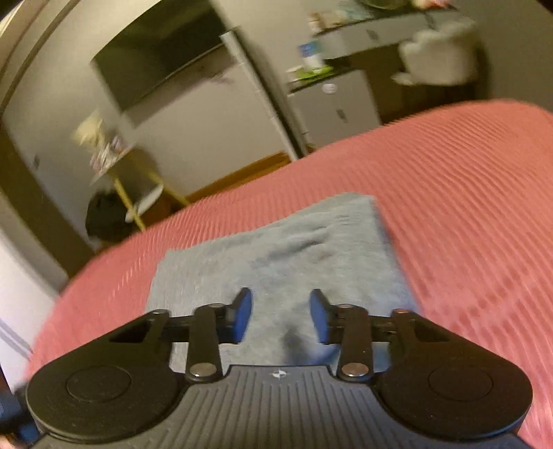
Tell me the distance from the viewpoint to the spot at (193, 59). Report lengths in m. No need to be exact. Answer: 1.3 metres
From this vantage point, how far off is the spot at (188, 112)? Report lengths in m. No need to be exact. Answer: 1.7 metres
Please determine how far apart the spot at (84, 330) and the spot at (501, 188) are. Report lengths in m. No need to be exact. Answer: 0.8 metres
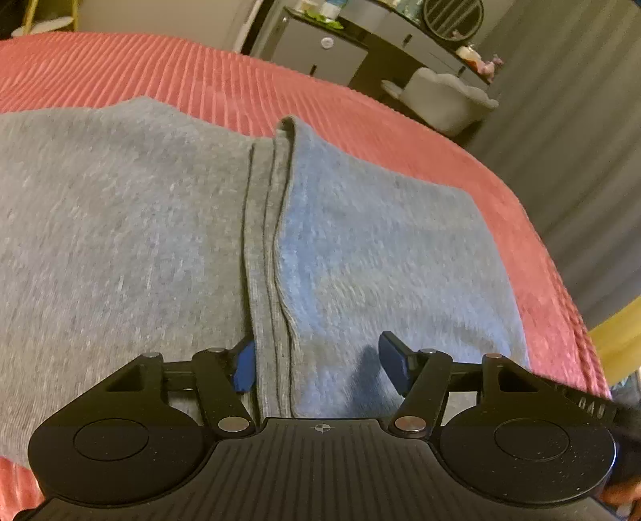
Tell me the distance from the viewpoint to the spot at (228, 66). Report lengths in m. No need to be exact. Answer: 0.4 metres
From this vantage point, how far off is the spot at (403, 72)? Report lengths in m. No need to be exact. Answer: 1.3 metres
Please determine how far apart the spot at (490, 161) and the spot at (200, 271) are. Report lengths in m. No need to be exact. Answer: 1.7 metres
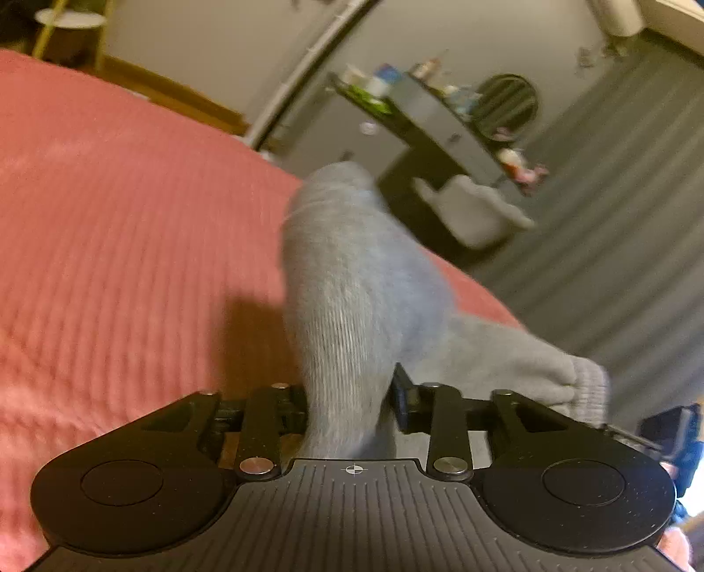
Tell me the distance from the viewpoint to the spot at (149, 66). Report lengths in m. No need to be exact. Answer: 1.2 metres
From this vantage point, how far off is the spot at (504, 221)? Report lengths in m. No need to be exact. Answer: 1.4 metres
Please determine how far apart the spot at (431, 195) and the spot at (504, 221) are. Report lengths in m. No need to be exact. Answer: 0.4 metres
